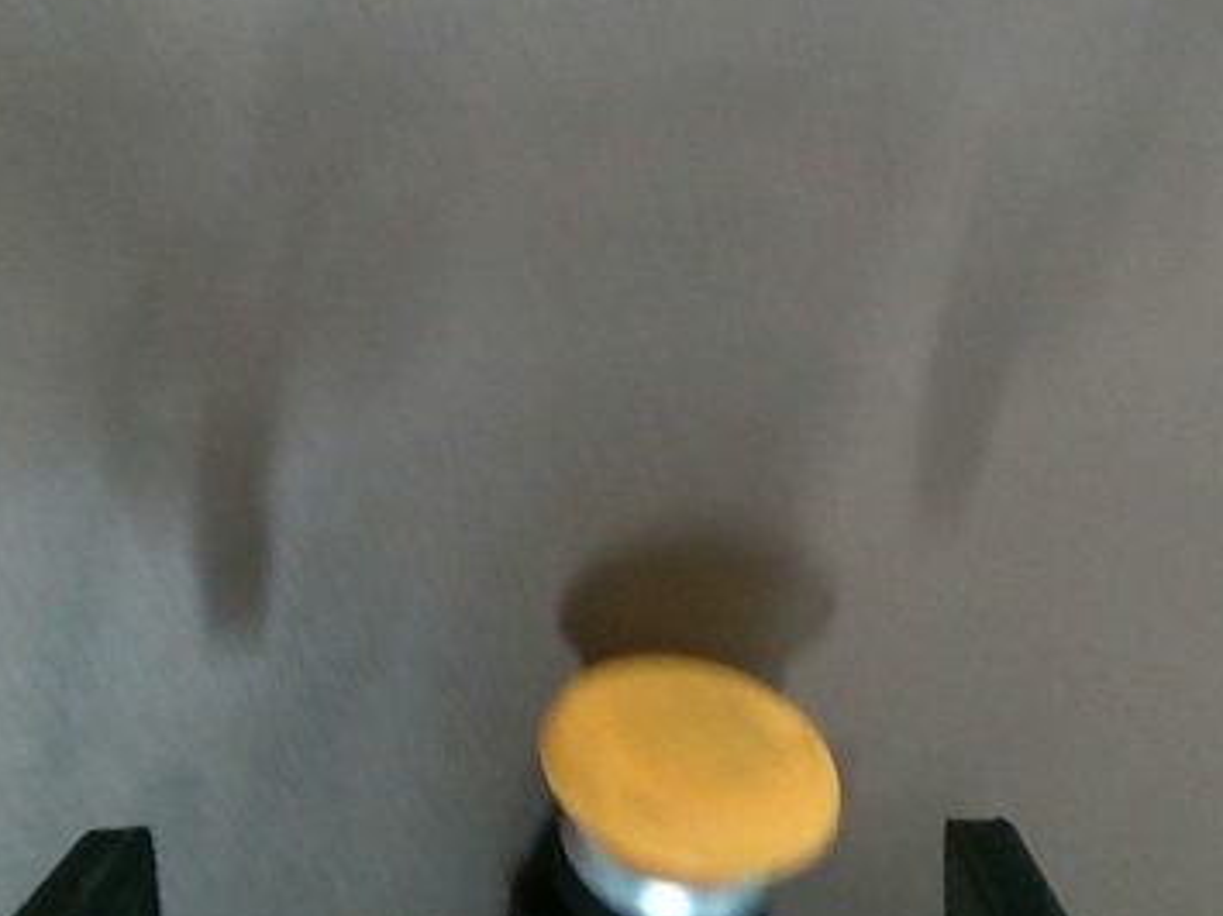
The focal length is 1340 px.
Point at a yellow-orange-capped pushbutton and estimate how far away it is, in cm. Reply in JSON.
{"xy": [683, 762], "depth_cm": 16.8}
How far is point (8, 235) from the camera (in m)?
0.15
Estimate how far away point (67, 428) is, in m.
0.16
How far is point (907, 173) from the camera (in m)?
0.17
